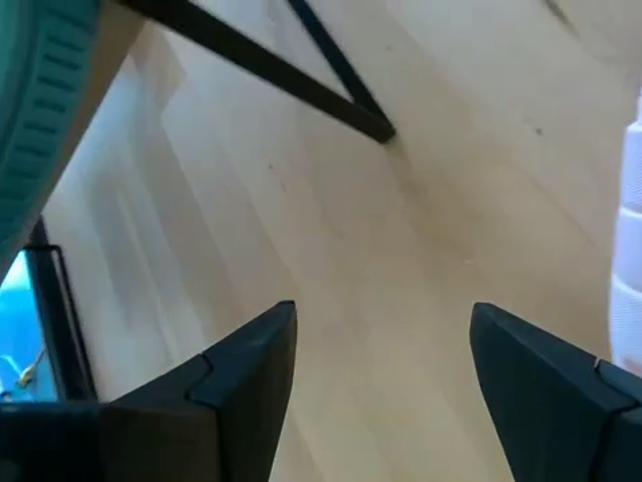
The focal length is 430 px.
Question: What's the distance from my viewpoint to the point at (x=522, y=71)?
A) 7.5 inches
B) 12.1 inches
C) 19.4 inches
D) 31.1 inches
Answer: A

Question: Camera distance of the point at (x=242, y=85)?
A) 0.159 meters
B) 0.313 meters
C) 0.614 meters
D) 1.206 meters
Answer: B

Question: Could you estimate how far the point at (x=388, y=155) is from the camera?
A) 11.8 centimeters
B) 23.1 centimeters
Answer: B

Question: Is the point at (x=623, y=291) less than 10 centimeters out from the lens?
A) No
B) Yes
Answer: A

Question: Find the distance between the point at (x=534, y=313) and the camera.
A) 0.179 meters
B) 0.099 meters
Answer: A

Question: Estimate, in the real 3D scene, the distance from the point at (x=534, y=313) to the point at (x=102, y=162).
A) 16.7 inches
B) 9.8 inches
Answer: A

